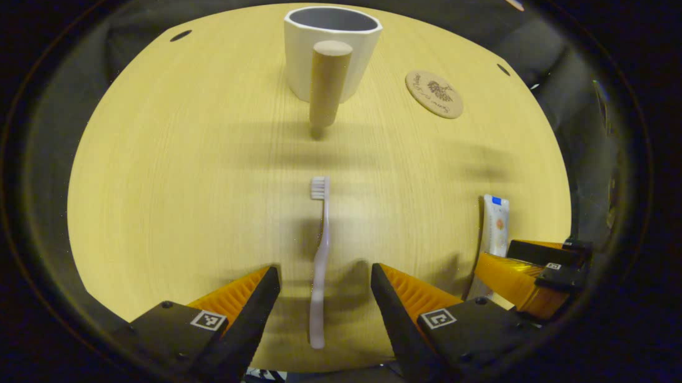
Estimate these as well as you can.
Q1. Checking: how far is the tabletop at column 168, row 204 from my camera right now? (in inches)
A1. approximately 5.8 in

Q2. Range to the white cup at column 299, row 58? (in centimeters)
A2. approximately 13.5 cm

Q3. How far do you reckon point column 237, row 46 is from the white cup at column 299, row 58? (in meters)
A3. approximately 0.184 m

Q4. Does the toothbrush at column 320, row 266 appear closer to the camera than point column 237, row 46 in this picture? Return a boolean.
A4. true

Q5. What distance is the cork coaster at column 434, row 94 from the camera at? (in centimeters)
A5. approximately 23.1 cm

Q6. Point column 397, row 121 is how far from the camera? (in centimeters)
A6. approximately 21.1 cm

